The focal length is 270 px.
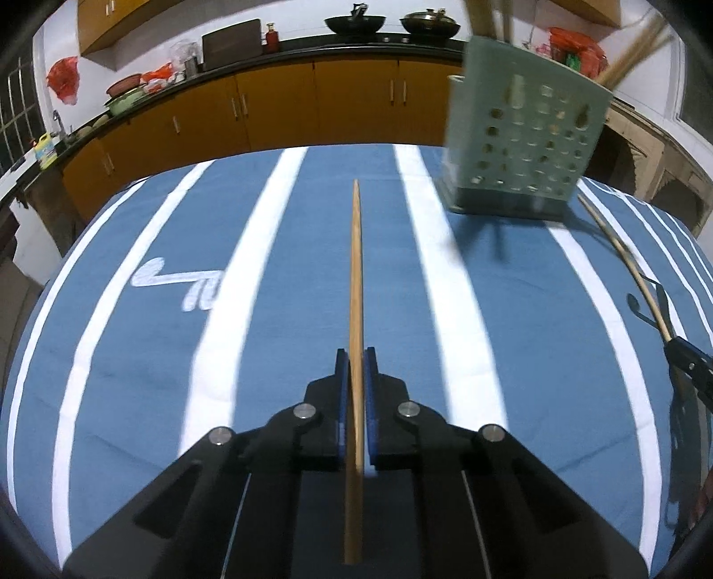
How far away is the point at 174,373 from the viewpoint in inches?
4.98

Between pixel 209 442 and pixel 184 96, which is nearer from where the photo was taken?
pixel 209 442

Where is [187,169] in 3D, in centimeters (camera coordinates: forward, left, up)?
(30.1, 23.4, 16.9)

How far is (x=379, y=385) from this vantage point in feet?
0.303

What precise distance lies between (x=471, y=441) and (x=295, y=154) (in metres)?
0.322

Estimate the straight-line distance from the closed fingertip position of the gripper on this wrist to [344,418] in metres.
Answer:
0.052

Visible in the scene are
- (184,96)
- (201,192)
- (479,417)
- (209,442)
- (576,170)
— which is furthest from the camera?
(184,96)

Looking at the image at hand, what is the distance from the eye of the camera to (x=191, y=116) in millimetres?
1037

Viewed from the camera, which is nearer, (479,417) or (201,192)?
(479,417)

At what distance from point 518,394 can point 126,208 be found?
1.460 ft

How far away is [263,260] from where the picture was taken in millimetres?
180

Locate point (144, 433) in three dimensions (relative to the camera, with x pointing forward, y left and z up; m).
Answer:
(0.101, 0.117, -0.079)

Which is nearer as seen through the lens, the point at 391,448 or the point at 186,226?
the point at 391,448

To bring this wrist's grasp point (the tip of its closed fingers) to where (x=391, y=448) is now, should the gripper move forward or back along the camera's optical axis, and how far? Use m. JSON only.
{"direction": "back", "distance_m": 0.065}

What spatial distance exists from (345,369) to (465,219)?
16.4 centimetres

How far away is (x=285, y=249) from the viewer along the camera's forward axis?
18.6 cm

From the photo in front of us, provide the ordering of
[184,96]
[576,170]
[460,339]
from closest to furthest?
[460,339], [576,170], [184,96]

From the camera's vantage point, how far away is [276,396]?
0.398 feet

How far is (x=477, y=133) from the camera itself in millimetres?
156

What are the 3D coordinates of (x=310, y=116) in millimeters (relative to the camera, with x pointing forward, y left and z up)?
(1119, 220, 846)

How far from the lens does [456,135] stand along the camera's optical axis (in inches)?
7.01

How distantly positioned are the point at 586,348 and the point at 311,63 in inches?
53.49

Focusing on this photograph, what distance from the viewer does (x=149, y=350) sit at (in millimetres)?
135

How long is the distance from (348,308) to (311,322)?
22 mm

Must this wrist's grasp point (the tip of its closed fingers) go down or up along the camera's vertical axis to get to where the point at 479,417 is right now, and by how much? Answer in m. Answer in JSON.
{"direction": "down", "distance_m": 0.025}

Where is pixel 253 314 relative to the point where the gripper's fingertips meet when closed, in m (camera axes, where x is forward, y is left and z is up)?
(0.022, 0.060, 0.021)

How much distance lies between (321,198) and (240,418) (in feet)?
0.598
